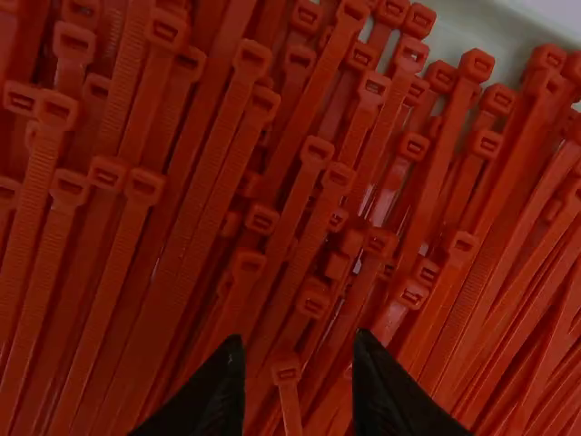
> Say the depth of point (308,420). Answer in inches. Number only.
4.7
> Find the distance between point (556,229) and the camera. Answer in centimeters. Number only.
11.6
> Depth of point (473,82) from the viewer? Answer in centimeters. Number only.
11.2
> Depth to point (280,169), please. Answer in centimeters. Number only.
10.8
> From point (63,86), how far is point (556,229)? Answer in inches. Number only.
6.1
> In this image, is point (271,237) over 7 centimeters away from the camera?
Yes.
